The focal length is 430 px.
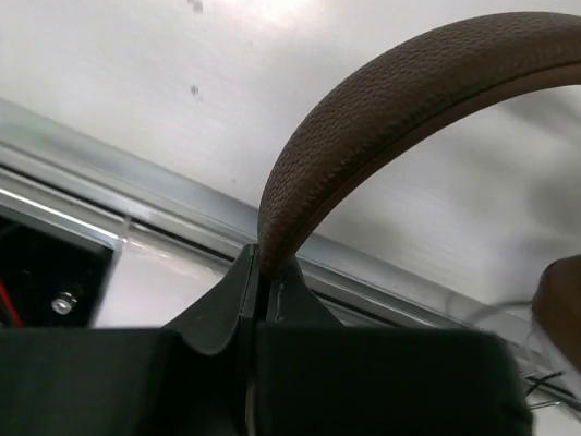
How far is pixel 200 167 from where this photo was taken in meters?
0.23

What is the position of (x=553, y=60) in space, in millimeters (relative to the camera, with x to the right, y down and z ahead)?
(54, -32, 87)

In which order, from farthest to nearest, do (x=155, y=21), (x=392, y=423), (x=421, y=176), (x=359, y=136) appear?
(x=421, y=176), (x=155, y=21), (x=359, y=136), (x=392, y=423)

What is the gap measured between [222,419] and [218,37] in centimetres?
18.7

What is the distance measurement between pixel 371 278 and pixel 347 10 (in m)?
0.15

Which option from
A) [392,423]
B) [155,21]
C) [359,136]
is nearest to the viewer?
[392,423]

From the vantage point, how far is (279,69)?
211 mm

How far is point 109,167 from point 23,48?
0.07 meters

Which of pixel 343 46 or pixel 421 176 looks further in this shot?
pixel 421 176

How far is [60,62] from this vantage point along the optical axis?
0.21m

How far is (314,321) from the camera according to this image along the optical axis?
8.5 centimetres

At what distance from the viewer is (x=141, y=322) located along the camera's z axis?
0.26 meters

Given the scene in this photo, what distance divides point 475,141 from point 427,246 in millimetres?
64

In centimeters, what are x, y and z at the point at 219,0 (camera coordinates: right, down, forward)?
(-3.3, -10.3, 19.9)

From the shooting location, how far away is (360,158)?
0.310 feet

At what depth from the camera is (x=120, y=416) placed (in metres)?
0.03

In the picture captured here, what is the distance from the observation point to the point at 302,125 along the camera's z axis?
117 mm

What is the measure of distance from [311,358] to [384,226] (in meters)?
0.21

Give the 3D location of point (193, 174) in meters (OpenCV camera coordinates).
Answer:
(-0.052, -0.023, 0.231)

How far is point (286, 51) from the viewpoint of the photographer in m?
0.21

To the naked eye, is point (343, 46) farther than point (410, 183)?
No

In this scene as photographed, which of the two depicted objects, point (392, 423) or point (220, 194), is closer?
point (392, 423)

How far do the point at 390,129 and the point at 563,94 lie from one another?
0.17 meters
